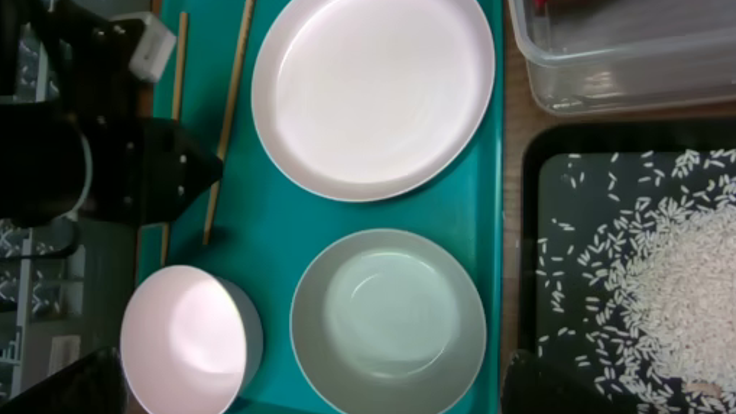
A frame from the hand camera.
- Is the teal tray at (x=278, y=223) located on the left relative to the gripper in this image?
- yes
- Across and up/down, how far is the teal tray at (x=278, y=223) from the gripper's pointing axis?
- 2.8 cm to the left and 10.6 cm down
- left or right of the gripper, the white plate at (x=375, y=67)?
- right
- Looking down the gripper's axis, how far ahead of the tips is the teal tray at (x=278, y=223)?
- 27.3 cm
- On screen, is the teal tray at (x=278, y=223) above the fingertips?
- yes
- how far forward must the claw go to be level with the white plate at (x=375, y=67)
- 30.2 cm
